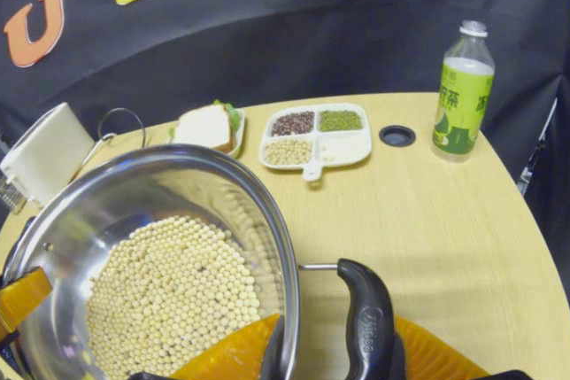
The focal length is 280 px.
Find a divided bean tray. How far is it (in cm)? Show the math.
Position in the image: (340, 148)
Edge pixels: (259, 147), (371, 137)
Size in pixels = sqrt((371 - 259)^2 + (147 - 137)^2) = 112 px
Physical size ≈ 16.7 cm
Depth = focal length * physical size / size in pixels = 280 * 16.7 / 112 = 41.8 cm
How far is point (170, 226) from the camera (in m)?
0.224
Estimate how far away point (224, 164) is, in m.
0.172
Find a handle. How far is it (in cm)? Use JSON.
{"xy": [371, 305], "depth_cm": 11.1}
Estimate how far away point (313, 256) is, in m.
0.303
